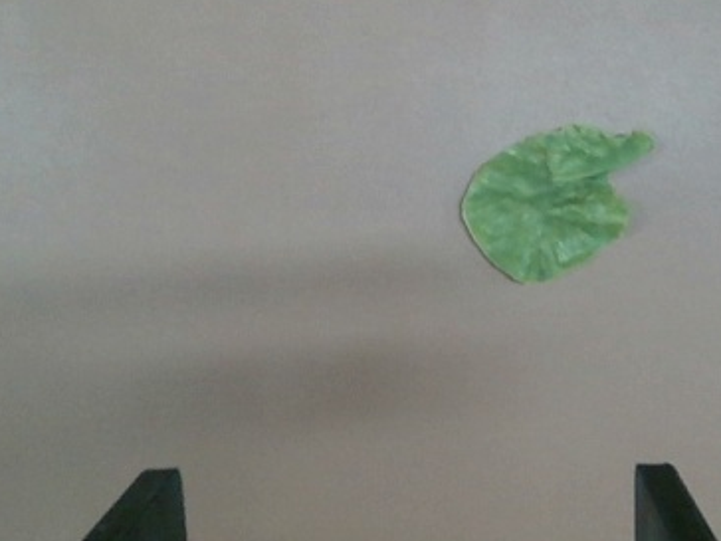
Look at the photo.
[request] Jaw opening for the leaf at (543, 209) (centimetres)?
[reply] 9.5 cm.
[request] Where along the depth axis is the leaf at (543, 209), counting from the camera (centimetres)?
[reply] 55.9 cm.
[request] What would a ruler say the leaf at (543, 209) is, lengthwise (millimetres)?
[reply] 148 mm.
